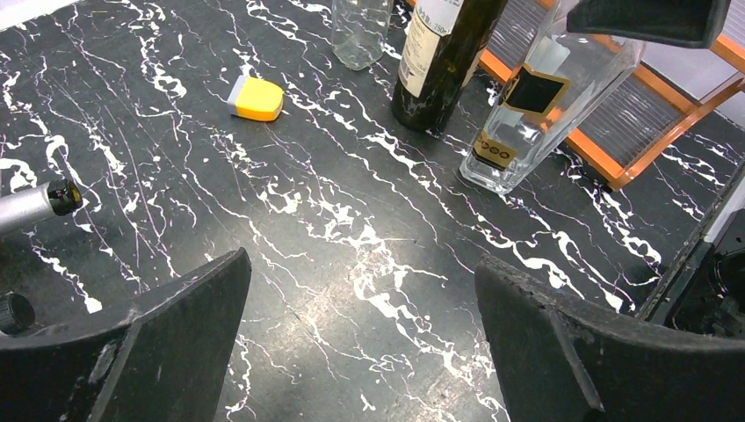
Question: If I tell someone standing where the camera is to look left of the small yellow block at (256, 96) to find the bottle at (451, 26), is that correct advice?
Answer: no

Question: Relative to the small yellow block at (256, 96), is the camera's pointing error a rightward one?
Answer: yes

Question: If this photo were turned upside down, which would then appear lower in it: the small yellow block at (256, 96) or the bottle at (451, 26)?
Answer: the bottle

